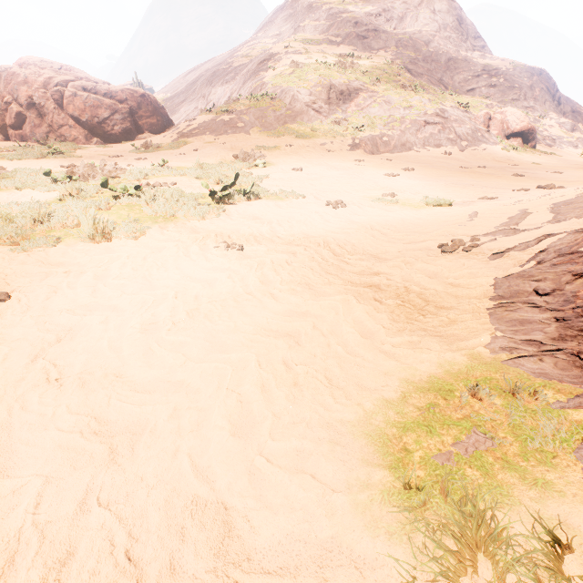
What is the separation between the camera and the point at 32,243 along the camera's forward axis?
4.16 m

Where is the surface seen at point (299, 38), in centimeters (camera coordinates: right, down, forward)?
(104, -3401, 3922)

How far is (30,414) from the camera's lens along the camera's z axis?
6.10ft

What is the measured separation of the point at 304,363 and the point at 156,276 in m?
2.27

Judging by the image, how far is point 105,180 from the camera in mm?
6520

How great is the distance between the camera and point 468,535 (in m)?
1.10

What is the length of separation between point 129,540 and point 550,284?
3.55 metres

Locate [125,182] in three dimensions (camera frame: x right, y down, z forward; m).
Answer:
(-4.95, -3.24, 8.67)

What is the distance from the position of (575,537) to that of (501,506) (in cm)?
22

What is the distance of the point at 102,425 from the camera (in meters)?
1.83

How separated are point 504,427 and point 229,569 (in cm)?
152

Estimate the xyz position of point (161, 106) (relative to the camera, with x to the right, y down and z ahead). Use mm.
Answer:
(-9198, -13136, 20656)

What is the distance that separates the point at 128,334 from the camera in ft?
8.39

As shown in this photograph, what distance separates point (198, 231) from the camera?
510 cm

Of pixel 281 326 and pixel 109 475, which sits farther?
pixel 281 326

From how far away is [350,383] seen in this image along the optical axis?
212 cm

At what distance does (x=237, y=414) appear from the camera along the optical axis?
6.27 ft

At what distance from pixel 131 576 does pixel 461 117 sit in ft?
100

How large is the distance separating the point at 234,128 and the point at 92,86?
904 centimetres

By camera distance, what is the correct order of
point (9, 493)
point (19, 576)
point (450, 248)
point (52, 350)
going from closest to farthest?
1. point (19, 576)
2. point (9, 493)
3. point (52, 350)
4. point (450, 248)

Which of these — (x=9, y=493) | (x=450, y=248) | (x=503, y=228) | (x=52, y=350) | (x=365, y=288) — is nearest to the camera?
(x=9, y=493)

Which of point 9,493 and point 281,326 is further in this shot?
point 281,326

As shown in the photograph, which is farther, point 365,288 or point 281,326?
point 365,288
